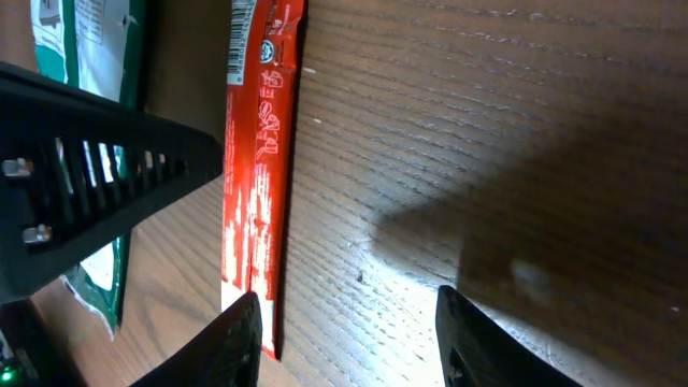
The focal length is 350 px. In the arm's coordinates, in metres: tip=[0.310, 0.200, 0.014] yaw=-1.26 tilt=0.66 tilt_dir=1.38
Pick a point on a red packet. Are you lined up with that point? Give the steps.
Red packet: at (258, 161)
Spot straight below the gripper: (386, 287)
Offset right in the image ≈ -0.049 m
Offset up in the image ≈ 0.042 m
Image right, in the arm's axes = (cos(yaw), sin(yaw)) = (cos(-1.26), sin(-1.26)) = (0.306, -0.952)
Image up, in the arm's axes = (-sin(yaw), cos(yaw)) = (0.952, 0.306)
Move = offset right × image right + offset up × image up = -0.049 × (0.306, -0.952) + 0.042 × (0.952, 0.306) = (0.025, 0.060) m
Goal = tip + move = (0.310, 0.200) + (0.025, 0.060) = (0.335, 0.260) m
Length of the move = √(0.025² + 0.060²) = 0.065 m
Lined up (within 0.02 m)? 0.065 ≥ 0.02, so no
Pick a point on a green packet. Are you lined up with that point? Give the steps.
Green packet: at (97, 43)
Spot straight below the gripper: (386, 287)
Offset right in the image ≈ -0.155 m
Offset up in the image ≈ 0.099 m
Image right, in the arm's axes = (cos(yaw), sin(yaw)) = (cos(-1.26), sin(-1.26)) = (0.306, -0.952)
Image up, in the arm's axes = (-sin(yaw), cos(yaw)) = (0.952, 0.306)
Move = offset right × image right + offset up × image up = -0.155 × (0.306, -0.952) + 0.099 × (0.952, 0.306) = (0.047, 0.178) m
Goal = tip + move = (0.310, 0.200) + (0.047, 0.178) = (0.357, 0.378) m
Length of the move = √(0.047² + 0.178²) = 0.184 m
Lined up (within 0.02 m)? 0.184 ≥ 0.02, so no
